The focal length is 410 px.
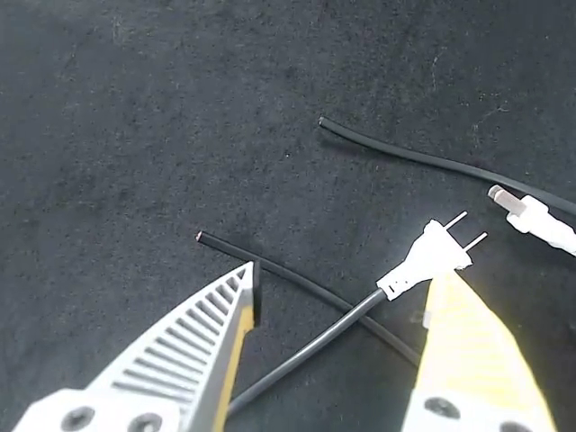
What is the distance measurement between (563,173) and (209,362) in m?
0.191

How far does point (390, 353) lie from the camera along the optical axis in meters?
0.175

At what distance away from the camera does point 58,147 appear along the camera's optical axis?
0.708 feet

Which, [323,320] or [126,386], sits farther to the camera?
[323,320]

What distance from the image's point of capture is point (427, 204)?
194mm

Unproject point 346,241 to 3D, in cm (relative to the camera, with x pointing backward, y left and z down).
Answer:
(-19.1, -3.2, 1.4)

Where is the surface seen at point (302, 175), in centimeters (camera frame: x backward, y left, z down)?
(-20.2, -1.2, -1.7)

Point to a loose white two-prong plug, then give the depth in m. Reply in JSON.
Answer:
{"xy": [431, 259], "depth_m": 0.175}

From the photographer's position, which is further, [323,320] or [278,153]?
[278,153]

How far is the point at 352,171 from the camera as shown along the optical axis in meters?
0.201

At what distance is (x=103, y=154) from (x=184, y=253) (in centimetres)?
7.0

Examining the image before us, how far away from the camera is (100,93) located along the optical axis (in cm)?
22.4

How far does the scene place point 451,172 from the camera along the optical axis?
7.80 inches

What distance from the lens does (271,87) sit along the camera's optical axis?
0.219 m

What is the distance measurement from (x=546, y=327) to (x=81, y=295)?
8.12 inches

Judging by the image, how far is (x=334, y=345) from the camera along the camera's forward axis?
17.7 centimetres

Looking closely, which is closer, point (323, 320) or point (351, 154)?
point (323, 320)

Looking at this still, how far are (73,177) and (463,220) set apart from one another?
19.2 centimetres
